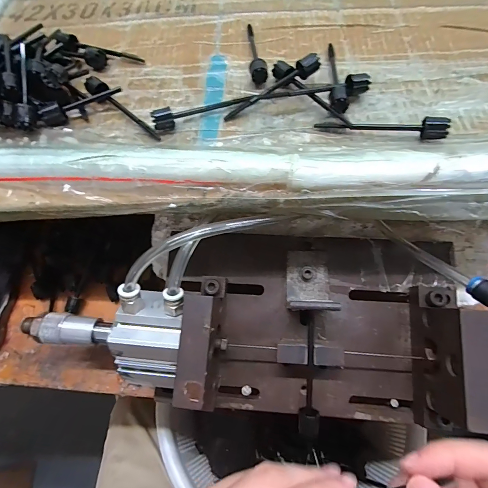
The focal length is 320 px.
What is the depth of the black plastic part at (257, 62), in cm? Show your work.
Opposite edges: (247, 25), (264, 83)
Real size ~ 5.3 cm
Apparent size = sqrt((264 - 247)**2 + (83 - 25)**2) = 60 px
Distance = focal length * real size / apparent size = 320 * 5.3 / 60 = 28.3 cm
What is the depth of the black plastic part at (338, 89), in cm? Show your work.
Opposite edges: (328, 44), (343, 113)
Real size ~ 5.8 cm
Apparent size = sqrt((343 - 328)**2 + (113 - 44)**2) = 71 px
Distance = focal length * real size / apparent size = 320 * 5.8 / 71 = 26.1 cm
